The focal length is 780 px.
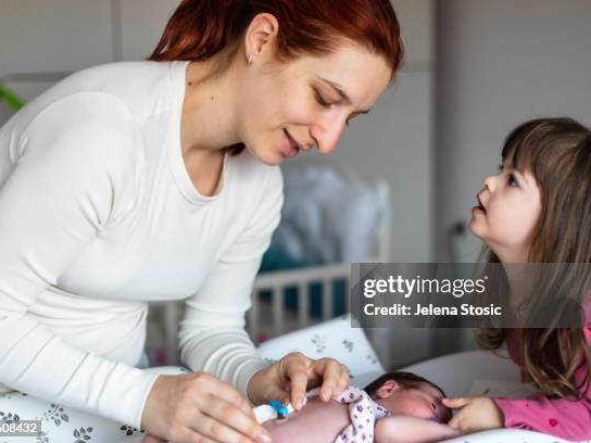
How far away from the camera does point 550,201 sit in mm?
1006

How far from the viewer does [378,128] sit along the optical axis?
272cm

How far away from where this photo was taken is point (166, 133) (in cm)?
95

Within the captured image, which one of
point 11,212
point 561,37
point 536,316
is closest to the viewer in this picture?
point 11,212

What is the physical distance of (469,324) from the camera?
112cm

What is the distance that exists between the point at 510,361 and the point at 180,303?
1286 mm

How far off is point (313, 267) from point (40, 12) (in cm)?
122

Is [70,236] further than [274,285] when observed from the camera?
No

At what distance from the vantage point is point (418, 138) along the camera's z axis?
8.86ft

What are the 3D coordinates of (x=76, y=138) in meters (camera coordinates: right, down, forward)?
(-0.23, -0.09, 0.83)

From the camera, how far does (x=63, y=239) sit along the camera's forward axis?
2.78ft

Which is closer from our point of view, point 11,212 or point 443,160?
point 11,212

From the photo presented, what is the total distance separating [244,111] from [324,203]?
1600 millimetres

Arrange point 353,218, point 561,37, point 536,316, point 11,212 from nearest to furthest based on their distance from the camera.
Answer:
point 11,212
point 536,316
point 561,37
point 353,218

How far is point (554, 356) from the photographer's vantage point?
1.02m

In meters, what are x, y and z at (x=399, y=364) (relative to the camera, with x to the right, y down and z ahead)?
(0.36, 0.50, 2.73)

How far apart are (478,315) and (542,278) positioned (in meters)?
0.11

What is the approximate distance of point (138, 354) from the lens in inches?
45.1

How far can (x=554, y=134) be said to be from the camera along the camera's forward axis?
1018 mm

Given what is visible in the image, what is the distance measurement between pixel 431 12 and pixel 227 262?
67.4 inches

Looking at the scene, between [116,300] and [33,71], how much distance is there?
69.4 inches

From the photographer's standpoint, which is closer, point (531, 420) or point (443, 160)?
point (531, 420)

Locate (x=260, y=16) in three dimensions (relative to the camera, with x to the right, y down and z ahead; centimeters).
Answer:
(-4, -24, 90)
